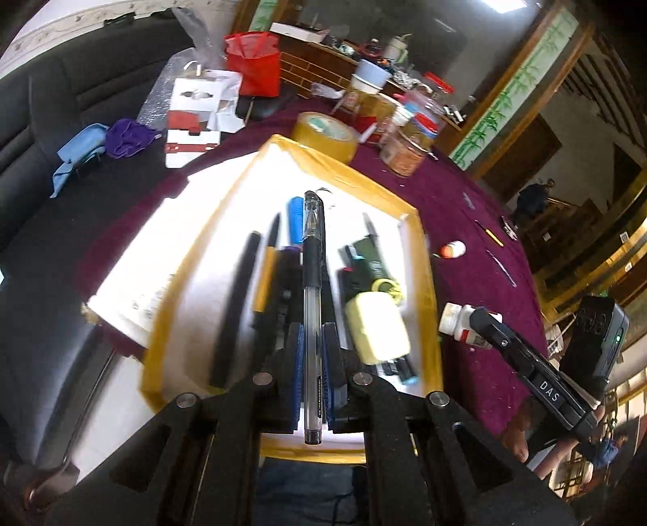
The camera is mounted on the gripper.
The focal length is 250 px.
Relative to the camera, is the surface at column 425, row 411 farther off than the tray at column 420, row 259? no
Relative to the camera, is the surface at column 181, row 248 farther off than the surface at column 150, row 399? yes
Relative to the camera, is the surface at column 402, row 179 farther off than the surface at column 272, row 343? yes
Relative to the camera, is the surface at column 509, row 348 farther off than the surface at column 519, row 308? no
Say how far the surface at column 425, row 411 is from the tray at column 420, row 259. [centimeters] About 25.2 cm, straight-line.
